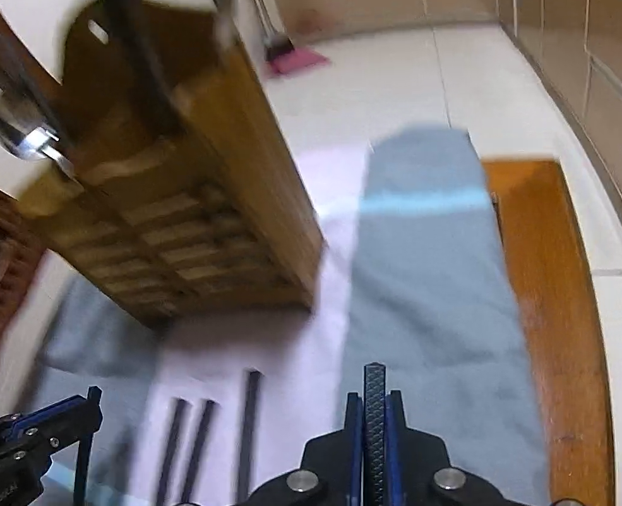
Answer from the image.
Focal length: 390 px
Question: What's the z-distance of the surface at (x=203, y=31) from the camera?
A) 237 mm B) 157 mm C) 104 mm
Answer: B)

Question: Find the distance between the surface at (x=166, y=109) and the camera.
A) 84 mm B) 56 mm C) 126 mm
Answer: C)

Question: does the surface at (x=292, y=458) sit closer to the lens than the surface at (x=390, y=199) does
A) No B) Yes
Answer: B)

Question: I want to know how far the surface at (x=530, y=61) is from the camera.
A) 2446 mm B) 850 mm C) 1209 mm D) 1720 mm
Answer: C)

